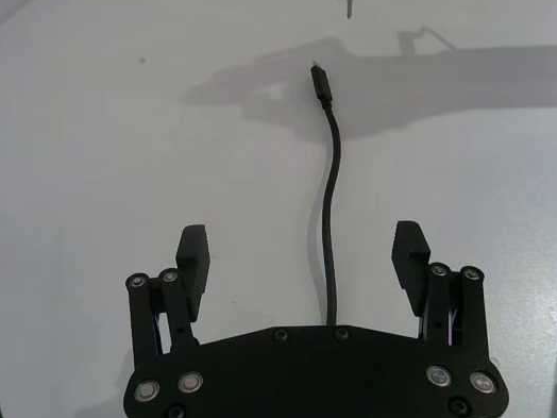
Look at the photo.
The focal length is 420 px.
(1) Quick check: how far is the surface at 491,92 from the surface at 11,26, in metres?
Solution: about 0.495 m
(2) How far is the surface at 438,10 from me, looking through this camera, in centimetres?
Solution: about 36.0 cm
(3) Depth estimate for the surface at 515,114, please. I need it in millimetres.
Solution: about 293 mm
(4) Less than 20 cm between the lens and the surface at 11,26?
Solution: no
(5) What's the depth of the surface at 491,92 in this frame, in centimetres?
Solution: about 30.4 cm
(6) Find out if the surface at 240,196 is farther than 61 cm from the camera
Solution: no
